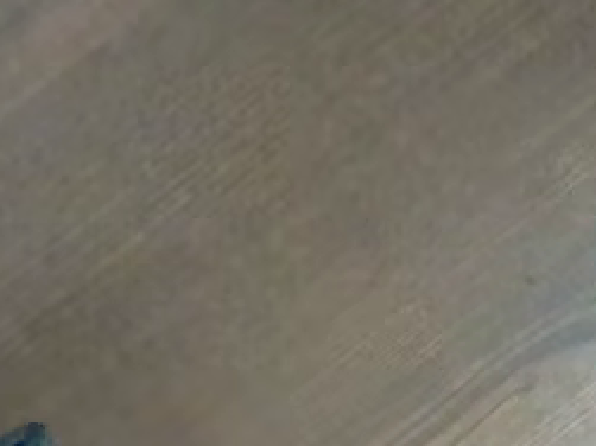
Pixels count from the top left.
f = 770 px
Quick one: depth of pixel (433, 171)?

Approximately 384 mm

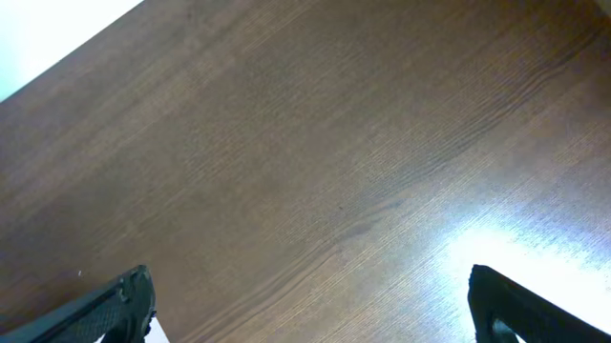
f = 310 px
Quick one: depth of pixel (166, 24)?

Approximately 412 mm

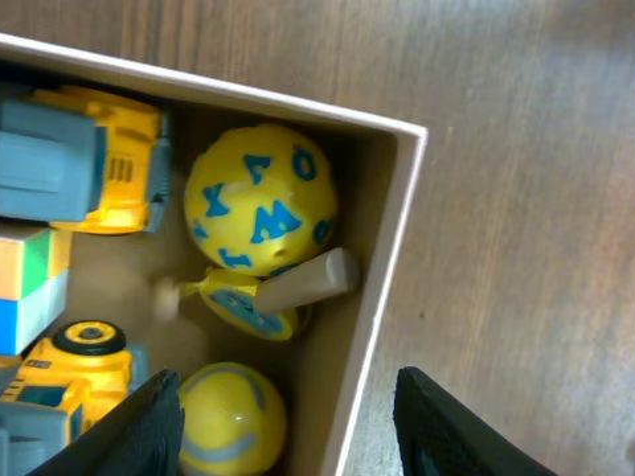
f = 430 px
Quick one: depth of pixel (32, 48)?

Approximately 102 mm

